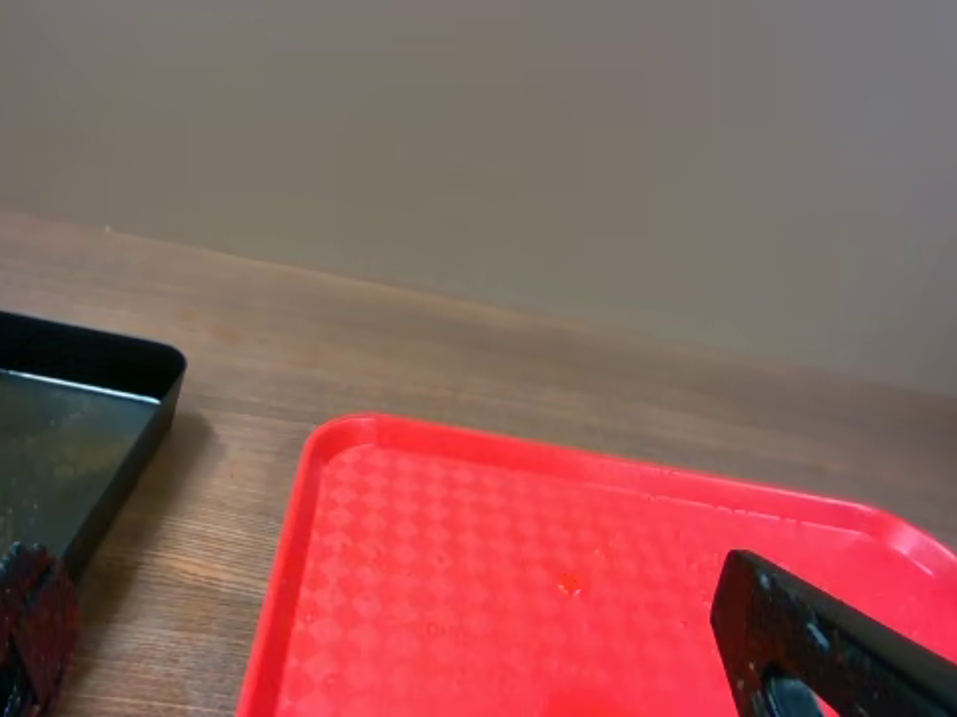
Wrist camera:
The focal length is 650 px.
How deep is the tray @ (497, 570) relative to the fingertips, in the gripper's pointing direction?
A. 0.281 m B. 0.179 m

B

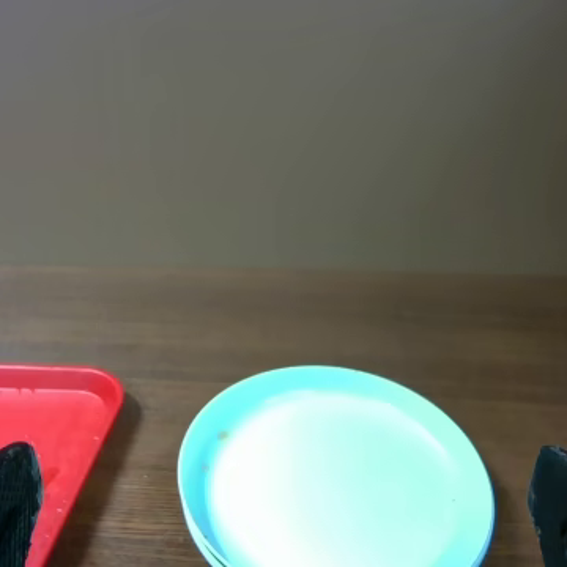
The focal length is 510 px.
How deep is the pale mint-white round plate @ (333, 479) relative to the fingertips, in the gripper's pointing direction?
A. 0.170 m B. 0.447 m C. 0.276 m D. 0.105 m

A

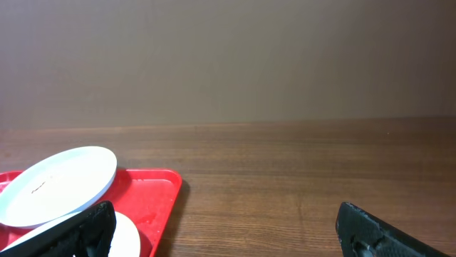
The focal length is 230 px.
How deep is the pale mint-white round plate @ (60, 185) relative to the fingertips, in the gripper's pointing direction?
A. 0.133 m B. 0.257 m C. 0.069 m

B

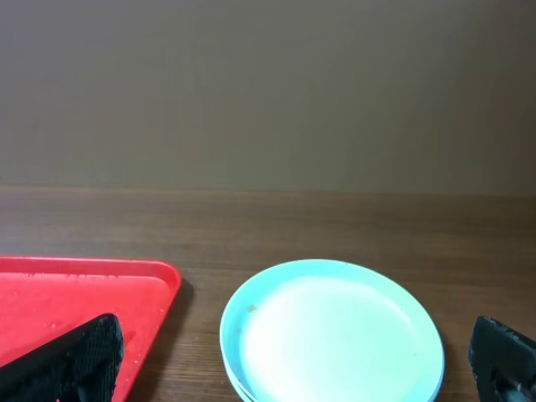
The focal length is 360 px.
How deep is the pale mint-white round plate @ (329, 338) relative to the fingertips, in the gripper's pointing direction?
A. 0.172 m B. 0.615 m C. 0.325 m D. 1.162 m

A

